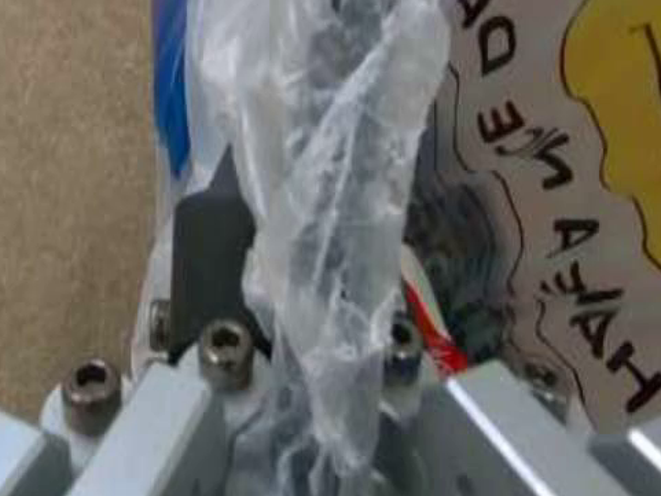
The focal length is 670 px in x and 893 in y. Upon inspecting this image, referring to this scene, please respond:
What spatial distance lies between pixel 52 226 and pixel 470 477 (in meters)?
0.336

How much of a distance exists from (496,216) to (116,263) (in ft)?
0.736

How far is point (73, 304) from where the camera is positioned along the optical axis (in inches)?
14.58

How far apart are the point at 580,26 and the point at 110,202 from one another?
0.276 m

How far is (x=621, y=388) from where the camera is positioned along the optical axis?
0.262m

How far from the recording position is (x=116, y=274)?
38.7cm

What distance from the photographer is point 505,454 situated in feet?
0.283

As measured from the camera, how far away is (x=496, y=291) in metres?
0.290

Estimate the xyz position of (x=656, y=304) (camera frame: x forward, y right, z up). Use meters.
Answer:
(0.242, 0.104, -0.013)

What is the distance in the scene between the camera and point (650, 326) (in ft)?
0.804

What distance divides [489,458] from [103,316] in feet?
1.067

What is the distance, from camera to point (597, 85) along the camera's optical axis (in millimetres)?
226

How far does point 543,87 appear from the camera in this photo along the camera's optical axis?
0.234 metres

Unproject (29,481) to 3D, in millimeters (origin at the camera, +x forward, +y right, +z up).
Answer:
(76, -36, -21)

